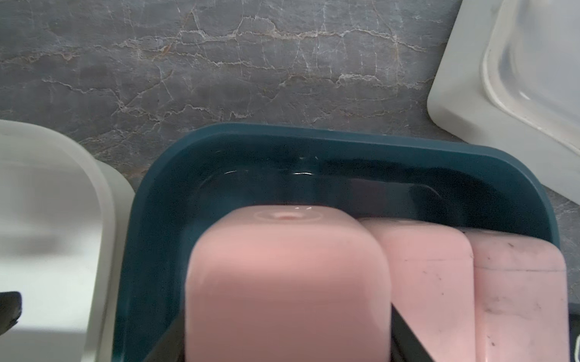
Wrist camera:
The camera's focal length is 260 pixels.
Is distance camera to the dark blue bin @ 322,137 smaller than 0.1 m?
no
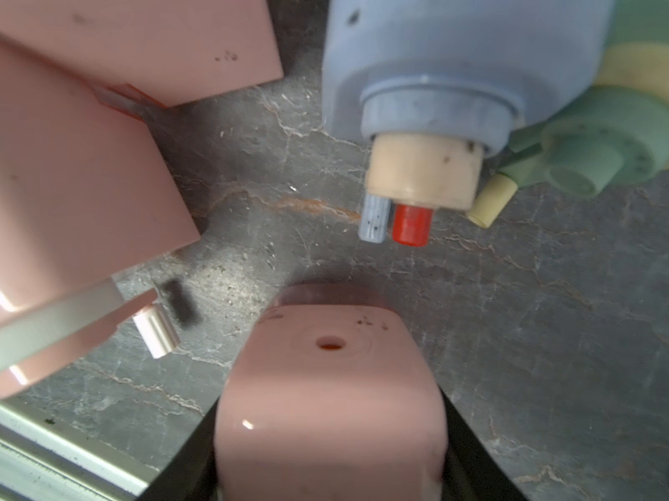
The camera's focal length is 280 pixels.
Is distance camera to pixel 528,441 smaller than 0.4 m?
yes
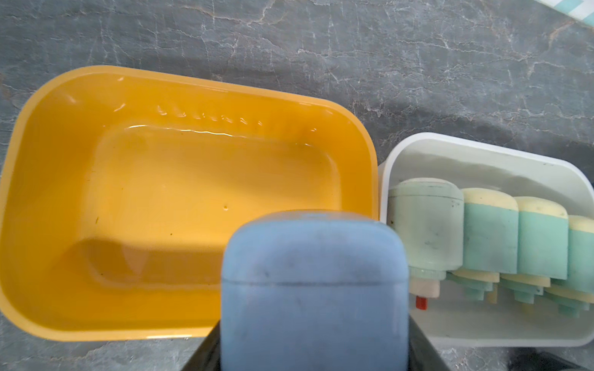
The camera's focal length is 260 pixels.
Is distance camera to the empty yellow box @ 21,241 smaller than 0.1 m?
no
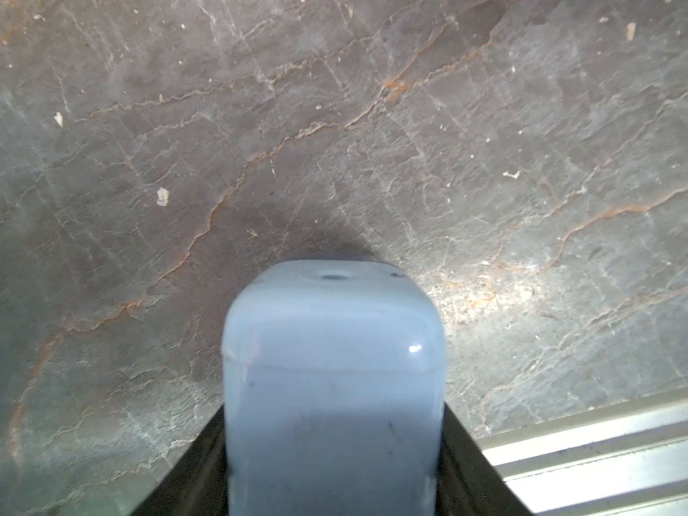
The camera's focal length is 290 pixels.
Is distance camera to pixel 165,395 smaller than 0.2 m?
yes
